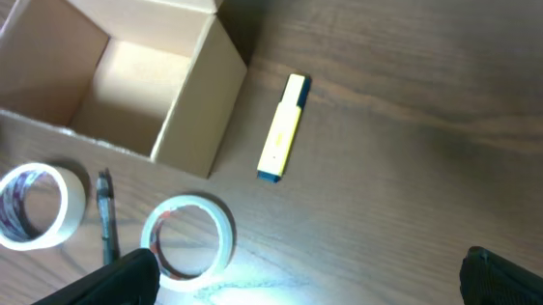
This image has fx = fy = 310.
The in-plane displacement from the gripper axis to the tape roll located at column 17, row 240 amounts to 31.4 cm left and 14.9 cm down.
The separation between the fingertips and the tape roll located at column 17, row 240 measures 39.8 cm.
